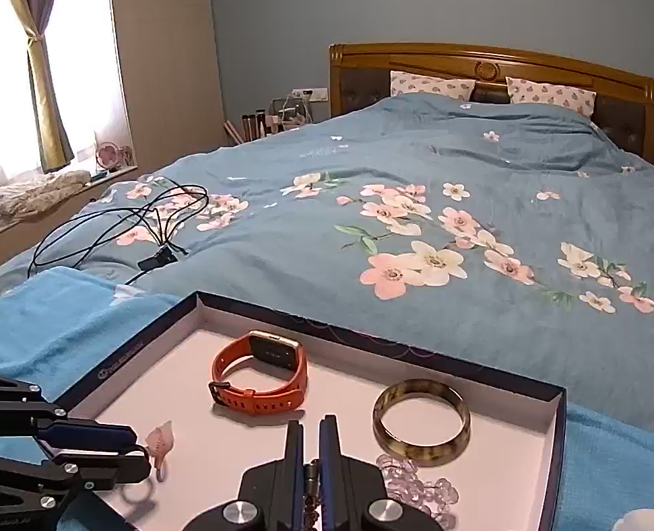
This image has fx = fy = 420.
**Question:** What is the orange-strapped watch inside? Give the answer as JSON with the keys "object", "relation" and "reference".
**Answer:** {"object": "orange-strapped watch", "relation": "in", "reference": "shallow white tray with a dark rim"}

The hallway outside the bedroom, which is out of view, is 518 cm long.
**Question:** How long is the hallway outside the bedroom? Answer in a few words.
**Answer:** 518 cm long

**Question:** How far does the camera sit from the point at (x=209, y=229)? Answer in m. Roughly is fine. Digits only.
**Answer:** 0.8

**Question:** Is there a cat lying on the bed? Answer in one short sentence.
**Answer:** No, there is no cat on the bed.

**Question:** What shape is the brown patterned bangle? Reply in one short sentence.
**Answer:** The bangle is a round ring.

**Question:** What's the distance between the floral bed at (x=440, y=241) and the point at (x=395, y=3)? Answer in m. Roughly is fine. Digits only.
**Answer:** 2.0

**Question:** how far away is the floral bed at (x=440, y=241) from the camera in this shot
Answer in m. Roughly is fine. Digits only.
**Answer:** 0.6

